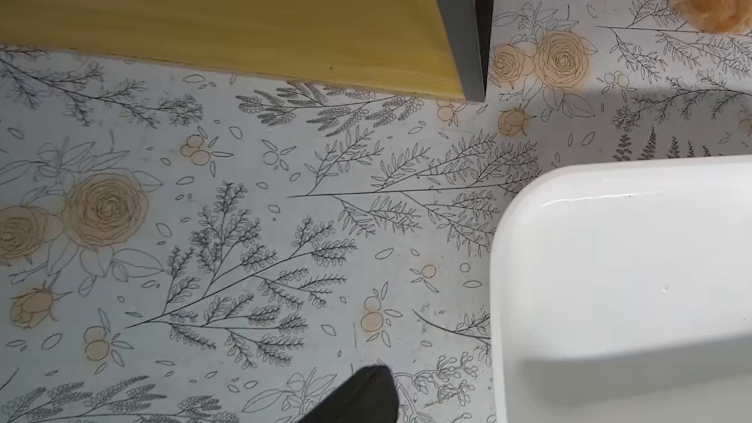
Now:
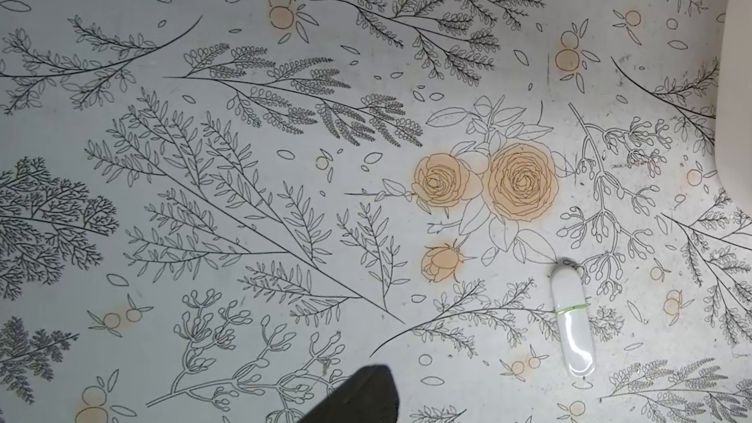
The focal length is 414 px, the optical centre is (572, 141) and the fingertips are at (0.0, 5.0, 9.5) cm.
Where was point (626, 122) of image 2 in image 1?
[433, 363]
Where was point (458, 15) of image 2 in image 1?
[266, 307]
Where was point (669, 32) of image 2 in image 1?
[463, 275]
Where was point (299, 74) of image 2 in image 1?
[116, 397]
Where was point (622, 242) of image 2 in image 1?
out of view
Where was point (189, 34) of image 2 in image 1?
[6, 387]
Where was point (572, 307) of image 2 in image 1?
out of view
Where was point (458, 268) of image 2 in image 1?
out of view
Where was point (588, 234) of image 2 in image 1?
out of view
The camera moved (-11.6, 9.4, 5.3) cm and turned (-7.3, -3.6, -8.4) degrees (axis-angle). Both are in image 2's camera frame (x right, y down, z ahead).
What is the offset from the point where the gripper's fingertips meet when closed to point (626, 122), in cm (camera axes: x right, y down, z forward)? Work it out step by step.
In image 1: (433, 363)
Lens distortion: small
Corrected for the turn = (433, 363) rotated by (7.3, 3.6, 8.4) degrees = (443, 277)
Parallax in x = 443 - 626 = -183 px
Pixels from centre = 443 - 572 = -129 px
Depth = (focal length · move right - pixels from centre · move ahead) / parallax = (414 · (-11.6) - (-129) · 5.3) / (-183) = (-4802.4 - (-683.7)) / (-183) = -4118.7 / (-183) = 22.5 cm
Right of the camera = (x - centre x) · depth / focal length = (626 - 572) · 22.5 / 414 = 2.9 cm
Down from the camera = (y - centre y) · depth / focal length = (122 - 141) · 22.5 / 414 = -1.0 cm
Offset = (right, down, depth) - fingertips = (2.9, -1.0, 22.5) - (0.0, 5.0, 9.5) = (2.9, -6.0, 13.0) cm
Is that point where the fingertips would close? no
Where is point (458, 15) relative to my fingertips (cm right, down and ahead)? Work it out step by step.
In image 1: (266, 307)
Lens distortion: small, but non-square pixels can throw off triangulation
Estimated depth ≈ 21.0 cm
Right of the camera ≈ -5.8 cm
Down from the camera ≈ -6.0 cm
Offset = (right, down, depth) - fingertips = (-5.8, -6.0, 21.0) - (0.0, 5.0, 9.5) = (-5.8, -11.0, 11.5) cm
Is that point where the fingertips would close? no
